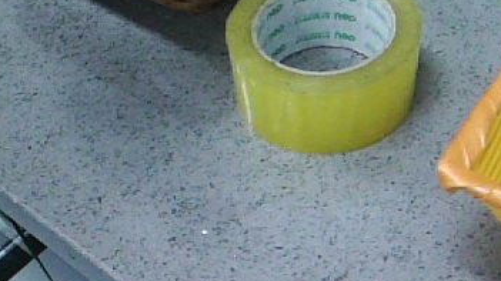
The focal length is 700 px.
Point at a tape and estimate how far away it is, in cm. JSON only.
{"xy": [348, 16], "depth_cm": 43.6}
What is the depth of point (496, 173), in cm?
31.5
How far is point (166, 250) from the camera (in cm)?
37.7
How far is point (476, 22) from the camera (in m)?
0.463
